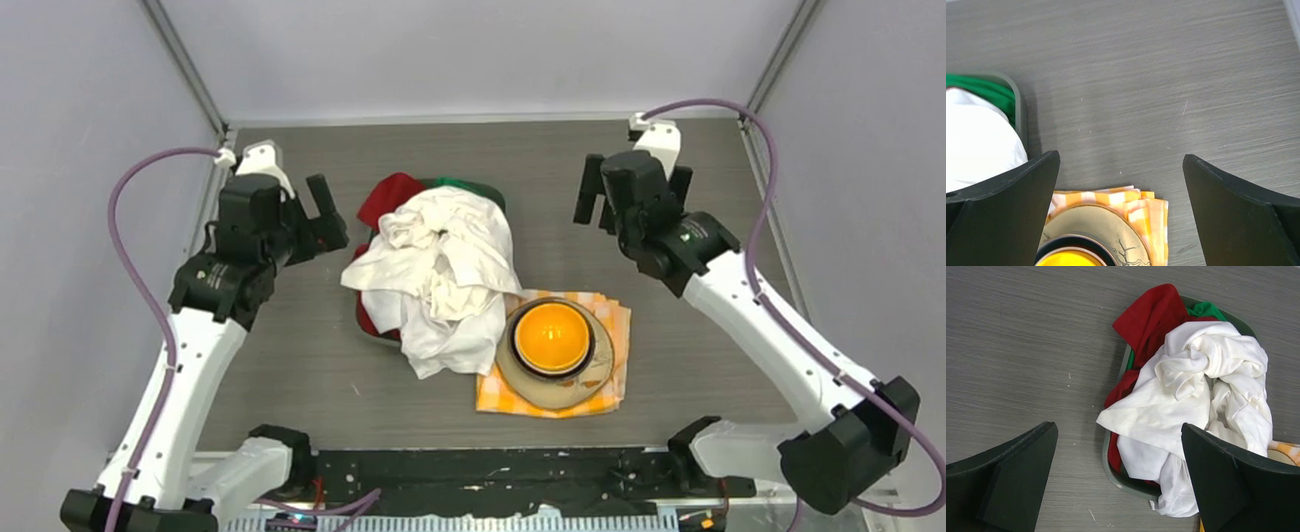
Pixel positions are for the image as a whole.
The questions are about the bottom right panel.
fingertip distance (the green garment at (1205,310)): 33.2 cm
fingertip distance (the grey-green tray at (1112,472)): 21.1 cm
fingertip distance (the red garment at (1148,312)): 25.4 cm
